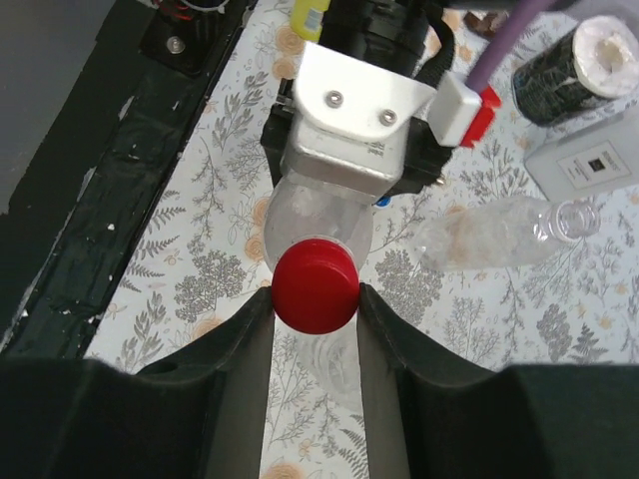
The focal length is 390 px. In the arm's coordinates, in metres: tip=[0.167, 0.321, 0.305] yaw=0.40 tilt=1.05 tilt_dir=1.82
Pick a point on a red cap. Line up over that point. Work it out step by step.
Red cap: pixel (316, 279)
Going straight down, the gripper lands at: (316, 294)
Error right in the image: about -0.004 m
Error up in the image: about 0.004 m
Image right, in the arm's axes = (cos(yaw), sin(yaw)) = (cos(0.40), sin(0.40)) = (0.921, 0.389)
Image up, in the arm's axes = (-sin(yaw), cos(yaw)) = (-0.389, 0.921)
Move = error right * image right + error up * image up = -0.004 * (0.921, 0.389) + 0.004 * (-0.389, 0.921) = (-0.005, 0.002) m
Goal = tip + move = (0.167, 0.321) + (-0.005, 0.002) = (0.162, 0.323) m
Distance to move = sqrt((-0.005)^2 + 0.002^2) = 0.005 m
Lined up before the move (within 0.02 m)? 0.005 < 0.02, so yes
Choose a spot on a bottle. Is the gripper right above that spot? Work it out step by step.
Bottle: pixel (517, 230)
Going straight down, the gripper lands at: (316, 294)
Error right in the image: about 0.202 m
Error up in the image: about 0.058 m
Image right, in the arm's axes = (cos(yaw), sin(yaw)) = (cos(0.40), sin(0.40)) = (0.921, 0.389)
Image up, in the arm's axes = (-sin(yaw), cos(yaw)) = (-0.389, 0.921)
Move = error right * image right + error up * image up = 0.202 * (0.921, 0.389) + 0.058 * (-0.389, 0.921) = (0.163, 0.132) m
Goal = tip + move = (0.167, 0.321) + (0.163, 0.132) = (0.330, 0.453) m
Distance to move = sqrt(0.163^2 + 0.132^2) = 0.210 m
Lined up (within 0.02 m)? 0.210 >= 0.02, so no
